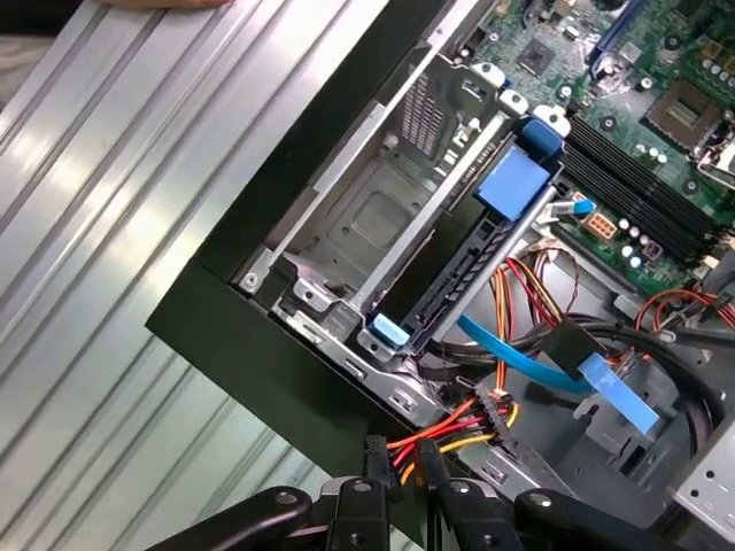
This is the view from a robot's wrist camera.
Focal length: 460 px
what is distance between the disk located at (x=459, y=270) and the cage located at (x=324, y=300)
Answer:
about 60 millimeters
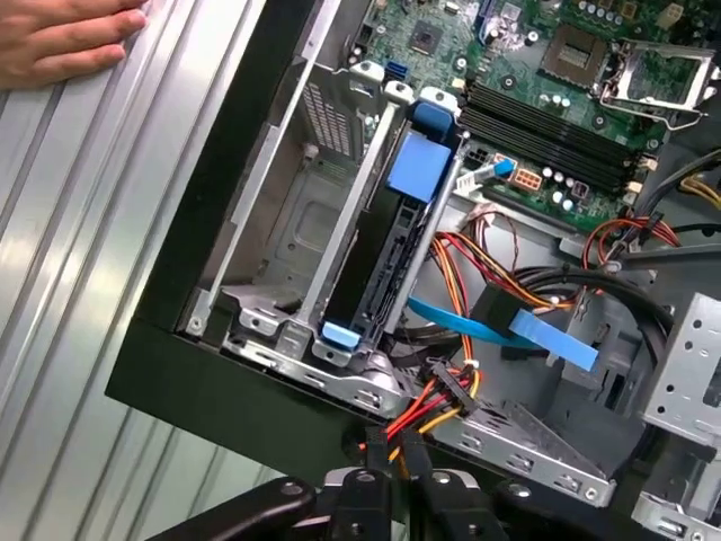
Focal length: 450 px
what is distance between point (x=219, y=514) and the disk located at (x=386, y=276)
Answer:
about 129 millimeters
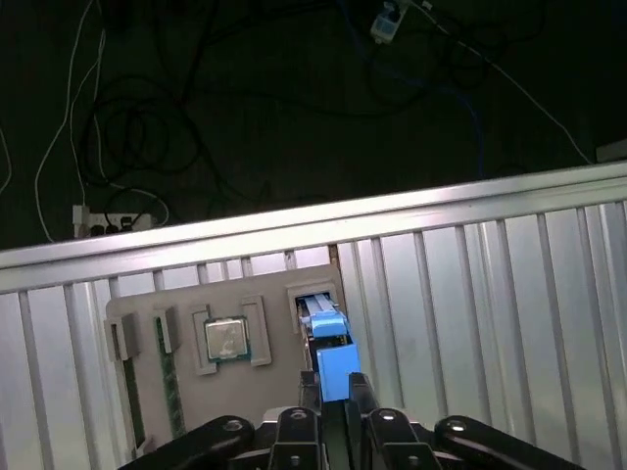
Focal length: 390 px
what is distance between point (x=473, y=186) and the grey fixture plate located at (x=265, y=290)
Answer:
about 213 millimeters
